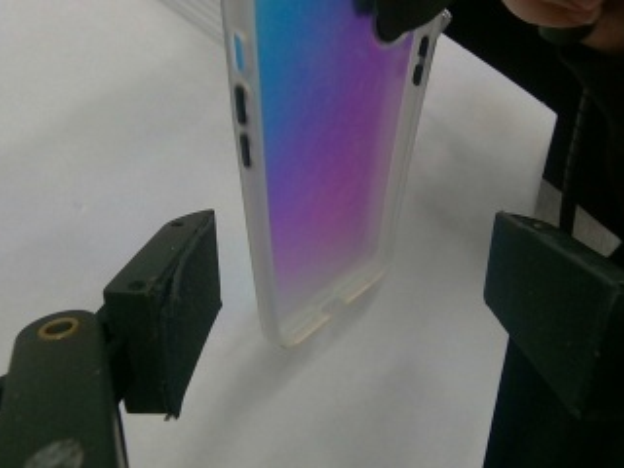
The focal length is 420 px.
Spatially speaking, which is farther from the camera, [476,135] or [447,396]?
[476,135]

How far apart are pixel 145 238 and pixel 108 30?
0.522 ft

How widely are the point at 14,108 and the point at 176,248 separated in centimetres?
20.6

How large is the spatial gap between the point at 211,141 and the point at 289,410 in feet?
0.533

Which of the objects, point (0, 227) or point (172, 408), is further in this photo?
point (0, 227)

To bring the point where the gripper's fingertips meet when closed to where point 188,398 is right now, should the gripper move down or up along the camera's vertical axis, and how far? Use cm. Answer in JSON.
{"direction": "down", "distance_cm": 6.6}

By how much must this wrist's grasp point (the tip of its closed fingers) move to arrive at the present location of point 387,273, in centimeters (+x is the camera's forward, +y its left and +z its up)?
(14.7, -3.6, -1.8)

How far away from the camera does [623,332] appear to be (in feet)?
0.214

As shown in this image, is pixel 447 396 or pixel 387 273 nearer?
pixel 447 396

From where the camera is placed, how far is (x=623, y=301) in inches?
2.53

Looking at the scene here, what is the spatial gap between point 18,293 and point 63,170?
6.9 centimetres

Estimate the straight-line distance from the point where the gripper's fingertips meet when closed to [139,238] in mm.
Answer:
140

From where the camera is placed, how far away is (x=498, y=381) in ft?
0.824

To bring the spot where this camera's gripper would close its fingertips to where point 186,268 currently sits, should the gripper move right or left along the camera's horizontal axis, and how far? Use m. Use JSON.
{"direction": "left", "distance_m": 0.034}

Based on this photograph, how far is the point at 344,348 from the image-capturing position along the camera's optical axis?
0.736 feet

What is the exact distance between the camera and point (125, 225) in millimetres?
214

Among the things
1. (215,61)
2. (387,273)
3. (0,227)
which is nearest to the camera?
(0,227)

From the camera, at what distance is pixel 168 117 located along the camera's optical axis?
258mm

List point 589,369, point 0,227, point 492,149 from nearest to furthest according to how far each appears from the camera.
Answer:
1. point 589,369
2. point 0,227
3. point 492,149

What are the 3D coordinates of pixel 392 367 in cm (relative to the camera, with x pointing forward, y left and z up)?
(23.0, -4.4, -7.3)

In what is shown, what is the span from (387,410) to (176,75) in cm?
24.3

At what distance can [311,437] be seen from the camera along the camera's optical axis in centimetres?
19.6

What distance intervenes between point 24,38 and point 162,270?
0.844 feet

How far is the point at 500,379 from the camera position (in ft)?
0.828

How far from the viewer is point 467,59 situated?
0.437m

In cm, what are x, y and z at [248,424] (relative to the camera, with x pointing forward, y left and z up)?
(18.8, 2.8, -8.5)

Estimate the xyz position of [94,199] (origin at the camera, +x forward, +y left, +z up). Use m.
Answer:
(0.214, 0.111, 0.018)
